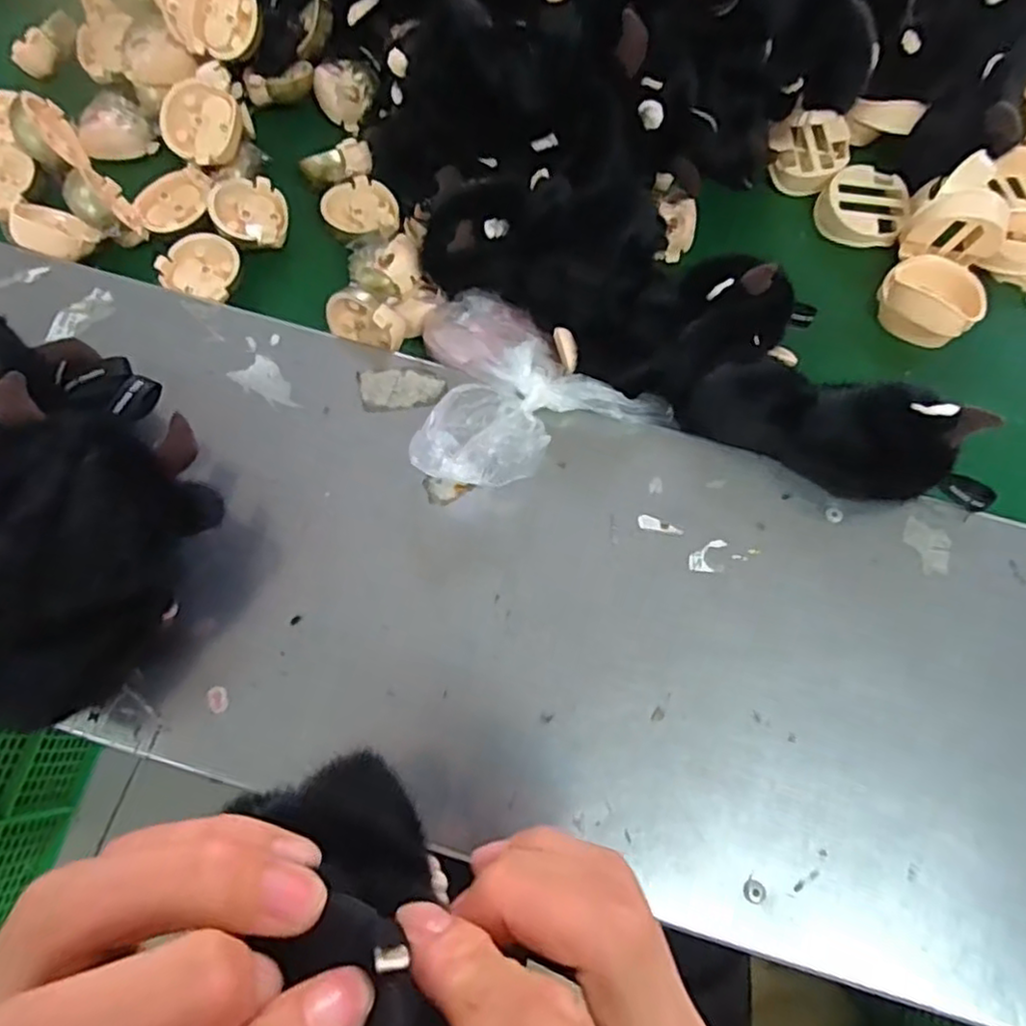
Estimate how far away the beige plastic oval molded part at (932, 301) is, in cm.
42.5
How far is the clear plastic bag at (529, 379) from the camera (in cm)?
36.3
